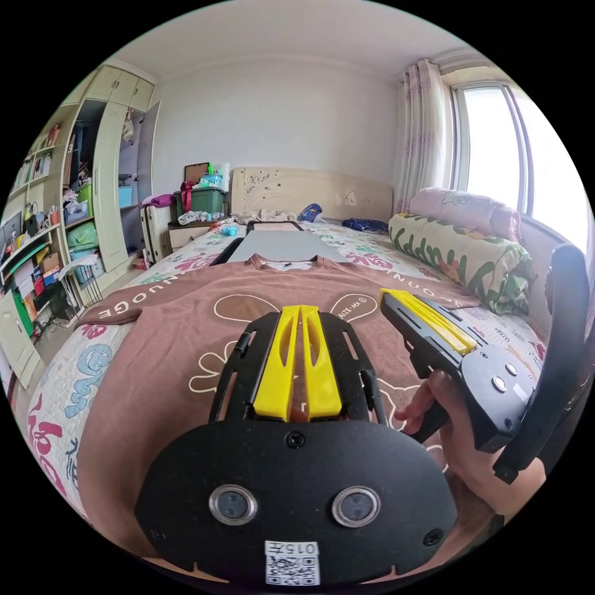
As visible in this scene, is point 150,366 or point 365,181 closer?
point 150,366

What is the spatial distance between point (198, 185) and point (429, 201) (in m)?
2.419

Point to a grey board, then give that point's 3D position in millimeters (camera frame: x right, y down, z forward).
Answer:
(282, 245), at (-93, -320, 928)

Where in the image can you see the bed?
(80, 372)

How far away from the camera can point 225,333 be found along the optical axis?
1.028 ft

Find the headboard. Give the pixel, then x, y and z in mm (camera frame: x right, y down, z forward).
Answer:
(310,192), at (148, -1488, 2068)

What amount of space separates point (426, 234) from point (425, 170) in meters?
1.205

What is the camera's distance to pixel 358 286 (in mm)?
519

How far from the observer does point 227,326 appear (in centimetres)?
32.8

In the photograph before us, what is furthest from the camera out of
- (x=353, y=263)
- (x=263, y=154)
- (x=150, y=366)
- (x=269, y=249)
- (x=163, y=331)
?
(x=263, y=154)

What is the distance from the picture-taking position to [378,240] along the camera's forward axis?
1459 mm

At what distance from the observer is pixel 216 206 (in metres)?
1.848

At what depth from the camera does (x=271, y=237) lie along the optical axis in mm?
1135

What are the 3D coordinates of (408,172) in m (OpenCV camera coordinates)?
(1.379, -1.640, 1.554)

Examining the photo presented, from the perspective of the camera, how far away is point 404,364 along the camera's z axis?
0.267 meters

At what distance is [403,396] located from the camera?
213mm

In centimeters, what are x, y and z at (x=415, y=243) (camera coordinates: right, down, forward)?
(82.6, -42.4, 103.0)

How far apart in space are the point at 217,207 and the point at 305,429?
8.039 ft

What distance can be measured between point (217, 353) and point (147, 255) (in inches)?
104.76

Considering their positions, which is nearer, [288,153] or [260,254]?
[260,254]
